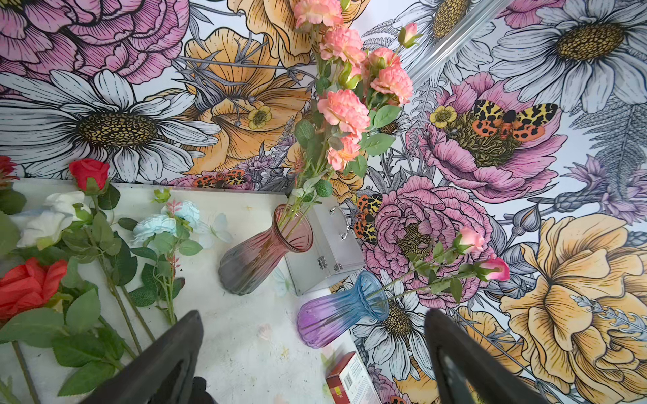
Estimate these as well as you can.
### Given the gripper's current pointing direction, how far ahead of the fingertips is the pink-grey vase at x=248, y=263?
29.6 centimetres

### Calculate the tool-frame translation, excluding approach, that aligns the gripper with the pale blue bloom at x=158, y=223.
left: 29.1 centimetres and down: 14.4 centimetres

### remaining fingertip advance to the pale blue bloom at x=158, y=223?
29.0 centimetres

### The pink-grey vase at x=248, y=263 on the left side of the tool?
yes

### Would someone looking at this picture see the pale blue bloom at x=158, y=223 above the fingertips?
yes

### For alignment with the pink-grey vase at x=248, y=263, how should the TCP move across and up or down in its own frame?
left: 14.1 centimetres and down: 23.9 centimetres

